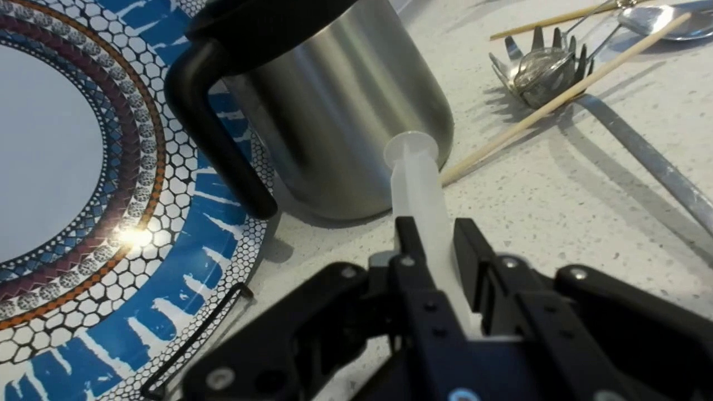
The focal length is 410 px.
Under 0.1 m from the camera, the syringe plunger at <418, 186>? No
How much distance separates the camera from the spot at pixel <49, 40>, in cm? 32.0 cm
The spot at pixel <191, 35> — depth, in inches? 9.9 in
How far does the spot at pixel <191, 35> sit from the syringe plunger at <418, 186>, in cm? 17.3 cm
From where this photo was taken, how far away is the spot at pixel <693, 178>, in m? 0.223 m
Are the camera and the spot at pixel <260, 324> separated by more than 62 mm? Yes
